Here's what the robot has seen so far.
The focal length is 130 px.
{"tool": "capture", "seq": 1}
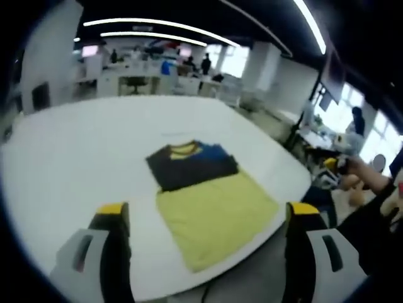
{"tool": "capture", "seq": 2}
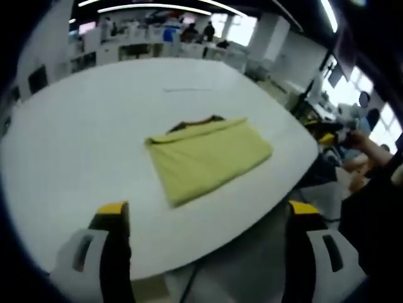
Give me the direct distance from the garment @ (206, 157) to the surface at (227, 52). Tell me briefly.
About 2.50 metres apart.
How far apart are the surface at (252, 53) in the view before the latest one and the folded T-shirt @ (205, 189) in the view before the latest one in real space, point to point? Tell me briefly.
It's about 4.97 metres.
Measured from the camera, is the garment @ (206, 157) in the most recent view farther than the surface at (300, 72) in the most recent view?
No
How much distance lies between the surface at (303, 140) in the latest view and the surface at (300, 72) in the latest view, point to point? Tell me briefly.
The distance is about 4.67 metres.
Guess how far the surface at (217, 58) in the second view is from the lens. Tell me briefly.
It's 2.09 metres away.
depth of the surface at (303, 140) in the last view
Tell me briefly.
Its depth is about 0.57 metres.
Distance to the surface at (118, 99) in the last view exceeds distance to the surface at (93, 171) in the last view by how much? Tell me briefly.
It's 0.18 metres farther away.
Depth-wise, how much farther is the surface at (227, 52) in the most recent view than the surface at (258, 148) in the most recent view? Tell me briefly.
The surface at (227, 52) in the most recent view is 1.59 metres farther back.
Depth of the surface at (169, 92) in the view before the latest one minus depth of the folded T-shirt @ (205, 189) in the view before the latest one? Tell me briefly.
The gap is 1.68 metres.
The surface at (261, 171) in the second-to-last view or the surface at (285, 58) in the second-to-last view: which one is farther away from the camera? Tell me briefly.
Farther: the surface at (285, 58) in the second-to-last view
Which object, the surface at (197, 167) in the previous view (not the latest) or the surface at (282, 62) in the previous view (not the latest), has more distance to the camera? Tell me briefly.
The surface at (282, 62) in the previous view (not the latest) lies farther out.
